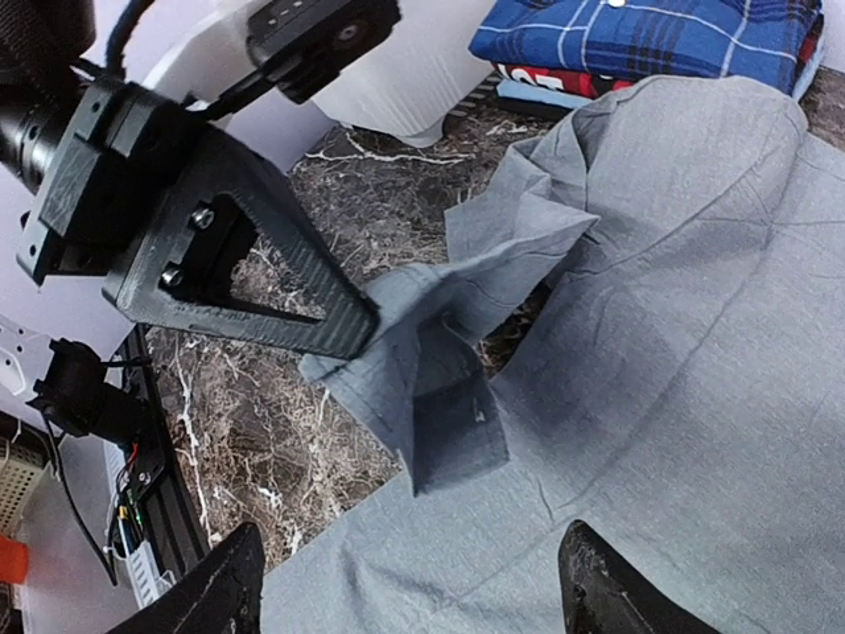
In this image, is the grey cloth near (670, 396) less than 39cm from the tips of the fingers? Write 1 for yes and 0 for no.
1
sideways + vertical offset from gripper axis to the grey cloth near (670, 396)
right: 14.5cm / down: 4.9cm
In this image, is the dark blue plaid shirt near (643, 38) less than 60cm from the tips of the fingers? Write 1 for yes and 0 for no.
1
